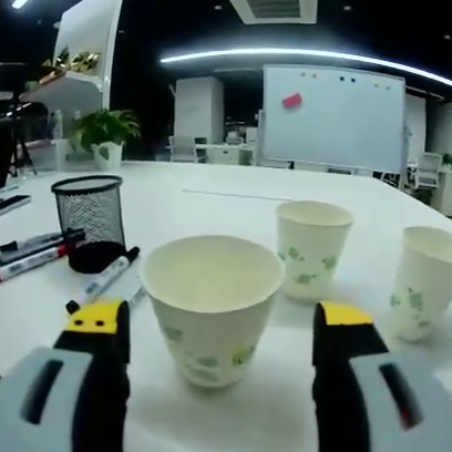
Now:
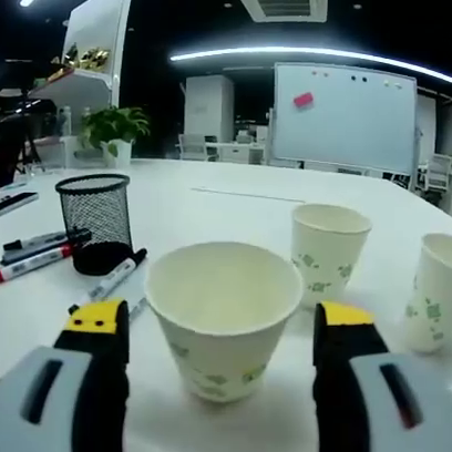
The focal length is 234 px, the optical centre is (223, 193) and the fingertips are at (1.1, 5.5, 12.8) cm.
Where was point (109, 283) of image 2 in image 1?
[103, 279]
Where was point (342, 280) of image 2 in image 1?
[328, 272]
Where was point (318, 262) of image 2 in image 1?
[303, 254]
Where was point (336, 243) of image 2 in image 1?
[319, 236]
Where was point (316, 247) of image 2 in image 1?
[301, 241]
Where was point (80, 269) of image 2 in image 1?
[75, 268]
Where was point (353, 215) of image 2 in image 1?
[336, 210]
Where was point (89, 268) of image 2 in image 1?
[84, 266]
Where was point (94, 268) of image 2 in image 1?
[89, 266]
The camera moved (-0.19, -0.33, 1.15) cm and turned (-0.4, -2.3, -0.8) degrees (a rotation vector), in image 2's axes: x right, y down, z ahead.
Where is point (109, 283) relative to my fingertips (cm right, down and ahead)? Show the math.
Same point in image 1: (103, 279)
Lens distortion: too large to triangulate
Depth by eye ≈ 19.1 cm
Right of the camera ≈ -10.8 cm
Down from the camera ≈ 8.5 cm
From the fingertips = (right, down, depth) - fingertips = (-10.8, 8.5, 19.1) - (1.1, 5.5, 12.8) = (-11.9, 3.0, 6.3) cm
Would closing now pinch that exact spot? no
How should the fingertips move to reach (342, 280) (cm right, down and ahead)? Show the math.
Same point in image 1: (328, 272)
Lens distortion: too large to triangulate
Depth by eye ≈ 16.7 cm
Right of the camera ≈ 10.0 cm
Down from the camera ≈ 7.3 cm
From the fingertips = (right, down, depth) - fingertips = (10.0, 7.3, 16.7) - (1.1, 5.5, 12.8) = (8.9, 1.8, 3.9) cm
Would closing now pinch that exact spot? no
